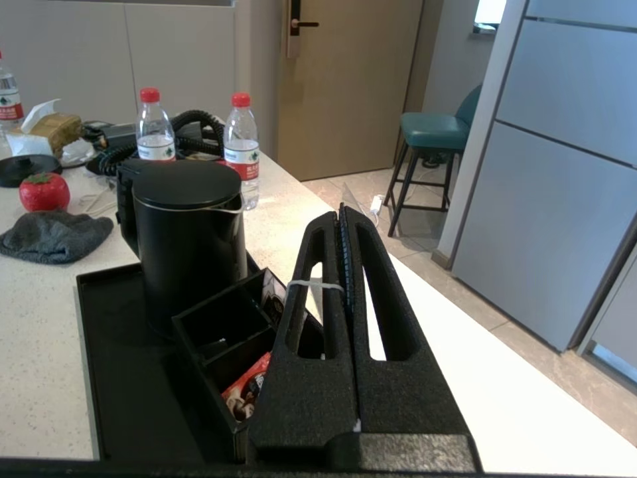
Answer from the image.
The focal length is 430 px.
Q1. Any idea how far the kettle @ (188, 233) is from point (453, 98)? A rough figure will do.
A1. ~336 cm.

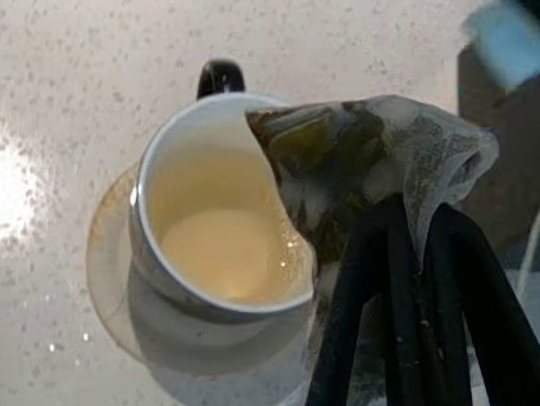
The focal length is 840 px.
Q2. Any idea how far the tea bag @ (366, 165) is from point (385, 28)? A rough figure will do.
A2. ~36 cm.

